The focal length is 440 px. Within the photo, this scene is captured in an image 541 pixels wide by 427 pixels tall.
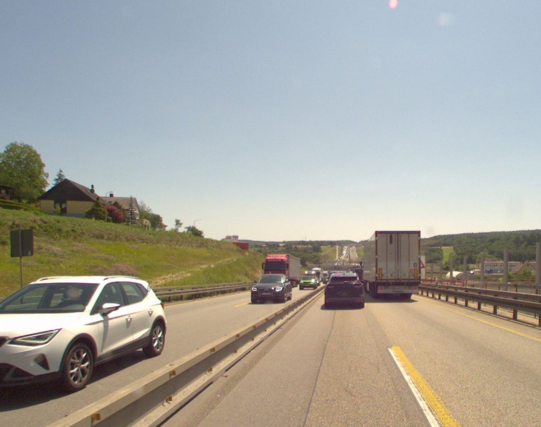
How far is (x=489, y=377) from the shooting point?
575cm

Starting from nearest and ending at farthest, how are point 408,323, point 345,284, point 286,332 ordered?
point 286,332 < point 408,323 < point 345,284

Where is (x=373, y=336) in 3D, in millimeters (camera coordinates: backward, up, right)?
(-10121, -2912, 2520)

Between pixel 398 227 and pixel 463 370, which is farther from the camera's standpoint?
pixel 398 227

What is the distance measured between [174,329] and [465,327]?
7.64 metres

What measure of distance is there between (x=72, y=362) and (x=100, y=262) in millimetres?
38495

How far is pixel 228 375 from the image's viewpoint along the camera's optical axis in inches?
259

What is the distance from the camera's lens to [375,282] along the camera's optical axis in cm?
2652

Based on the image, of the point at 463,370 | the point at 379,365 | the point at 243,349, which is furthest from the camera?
the point at 243,349

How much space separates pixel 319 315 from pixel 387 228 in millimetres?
10083

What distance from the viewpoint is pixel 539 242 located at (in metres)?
22.2

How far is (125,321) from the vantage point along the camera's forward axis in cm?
744

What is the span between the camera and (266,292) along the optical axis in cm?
2444

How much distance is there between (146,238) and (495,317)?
76136 millimetres

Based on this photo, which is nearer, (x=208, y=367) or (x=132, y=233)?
(x=208, y=367)

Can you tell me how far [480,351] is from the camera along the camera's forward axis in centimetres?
763

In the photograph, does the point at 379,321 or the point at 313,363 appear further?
the point at 379,321

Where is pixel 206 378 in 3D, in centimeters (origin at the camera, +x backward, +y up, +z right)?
(-593, -221, -83)

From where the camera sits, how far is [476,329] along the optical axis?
10803 millimetres

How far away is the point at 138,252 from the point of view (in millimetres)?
67069

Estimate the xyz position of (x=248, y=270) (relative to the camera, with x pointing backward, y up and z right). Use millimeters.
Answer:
(-77906, -10021, -3209)

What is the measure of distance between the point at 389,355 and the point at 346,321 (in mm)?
6233

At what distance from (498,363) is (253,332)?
4.96 m
